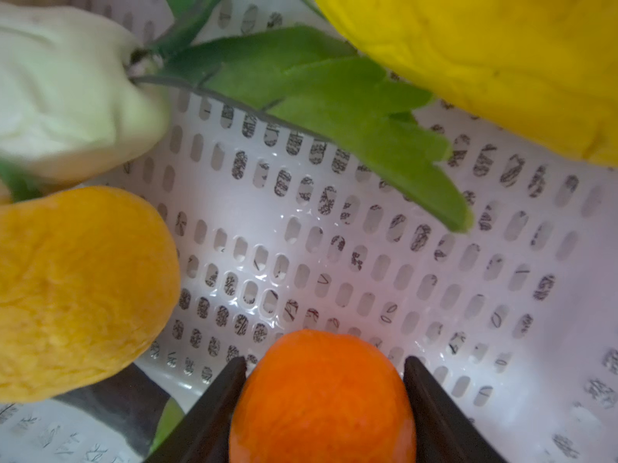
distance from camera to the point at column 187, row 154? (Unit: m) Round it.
0.11 metres

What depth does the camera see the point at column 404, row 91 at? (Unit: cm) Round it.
7 centimetres

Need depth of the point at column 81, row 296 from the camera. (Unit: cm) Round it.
7 centimetres

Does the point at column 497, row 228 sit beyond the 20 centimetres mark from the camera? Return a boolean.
False

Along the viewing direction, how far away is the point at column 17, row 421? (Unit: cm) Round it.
18 centimetres

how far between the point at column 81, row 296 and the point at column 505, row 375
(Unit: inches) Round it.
6 inches

